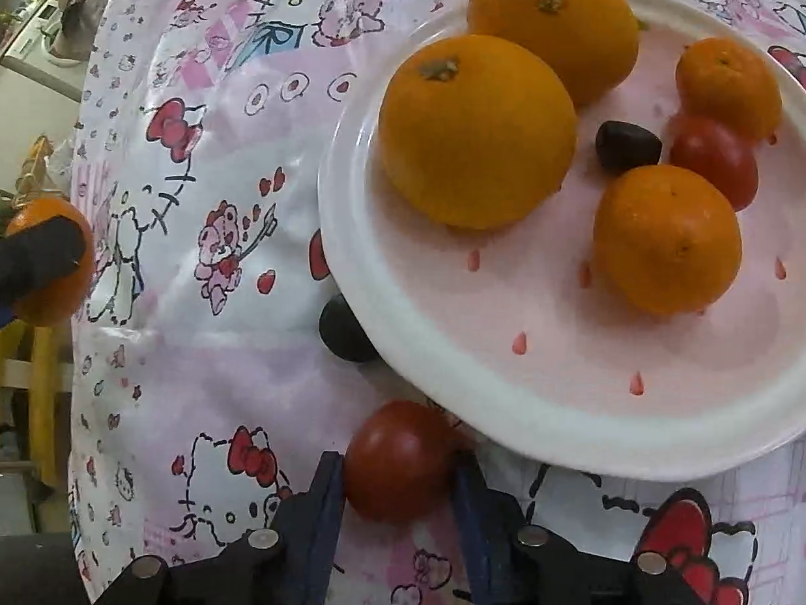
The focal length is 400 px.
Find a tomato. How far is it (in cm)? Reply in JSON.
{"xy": [397, 473], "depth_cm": 10.9}
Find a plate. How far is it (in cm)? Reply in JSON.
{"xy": [730, 382], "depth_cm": 8.4}
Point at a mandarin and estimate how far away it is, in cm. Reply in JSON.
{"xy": [668, 246], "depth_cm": 7.9}
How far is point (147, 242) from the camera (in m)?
0.168
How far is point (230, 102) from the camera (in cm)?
16.6
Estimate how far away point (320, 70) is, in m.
0.150
